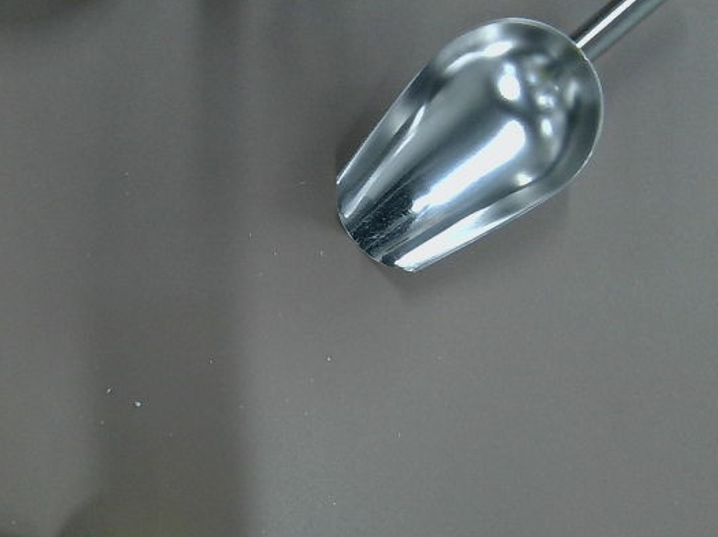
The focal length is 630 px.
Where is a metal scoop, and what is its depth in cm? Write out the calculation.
Pixel: (492, 128)
Endpoints: (457, 39), (583, 165)
Apparent size = √((583 - 457)² + (165 - 39)²) = 178 px
Physical size ≈ 9.4 cm
Distance from the camera = focal length × physical size / apparent size = 630 × 9.4 / 178 = 33.3 cm
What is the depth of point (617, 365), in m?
0.363
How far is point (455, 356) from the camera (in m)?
0.368
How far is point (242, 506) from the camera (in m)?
0.377
